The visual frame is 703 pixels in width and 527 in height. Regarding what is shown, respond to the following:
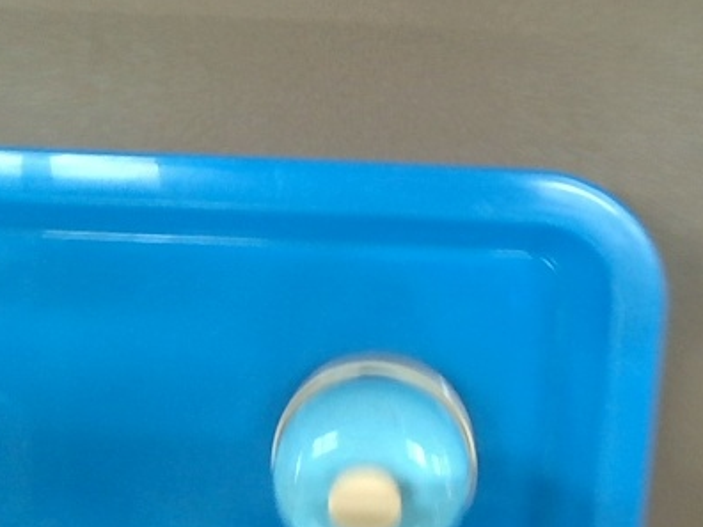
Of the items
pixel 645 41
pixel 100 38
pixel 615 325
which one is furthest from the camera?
pixel 100 38

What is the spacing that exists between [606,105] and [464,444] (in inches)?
4.42

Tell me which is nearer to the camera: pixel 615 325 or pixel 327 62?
pixel 615 325

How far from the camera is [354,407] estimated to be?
0.195 metres

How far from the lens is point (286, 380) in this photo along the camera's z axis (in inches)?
8.98

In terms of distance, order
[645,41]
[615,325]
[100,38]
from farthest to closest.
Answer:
[100,38], [645,41], [615,325]

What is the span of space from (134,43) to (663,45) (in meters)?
0.162

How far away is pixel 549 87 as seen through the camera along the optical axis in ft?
0.688

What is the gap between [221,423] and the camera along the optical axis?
23.2cm

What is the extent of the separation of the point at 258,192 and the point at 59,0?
93 millimetres

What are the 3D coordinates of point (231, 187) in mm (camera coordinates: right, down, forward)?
(-32, -20, 195)

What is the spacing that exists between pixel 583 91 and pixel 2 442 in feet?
0.732

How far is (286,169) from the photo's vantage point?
19.1 centimetres

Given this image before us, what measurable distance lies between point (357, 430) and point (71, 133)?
13.1 cm

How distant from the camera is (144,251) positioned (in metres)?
0.230

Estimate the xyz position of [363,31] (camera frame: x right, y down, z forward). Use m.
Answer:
(0.004, -0.070, 0.216)

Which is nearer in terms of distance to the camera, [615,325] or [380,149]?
[615,325]

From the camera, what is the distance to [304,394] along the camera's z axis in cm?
21.2

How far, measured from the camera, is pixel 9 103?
233 millimetres

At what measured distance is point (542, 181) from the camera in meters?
0.182

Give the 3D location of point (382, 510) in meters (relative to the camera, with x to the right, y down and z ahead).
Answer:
(0.008, 0.068, 0.183)

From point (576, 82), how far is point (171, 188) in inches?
4.85

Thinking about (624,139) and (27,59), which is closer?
(624,139)
